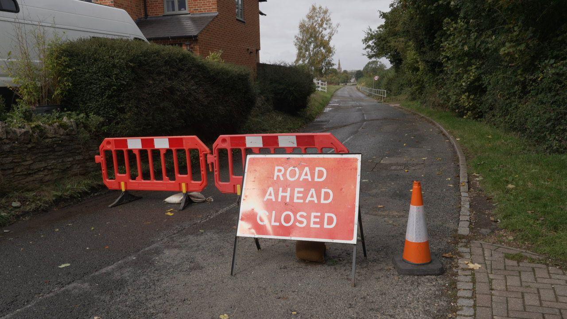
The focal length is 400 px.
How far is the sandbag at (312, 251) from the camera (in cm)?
428.5
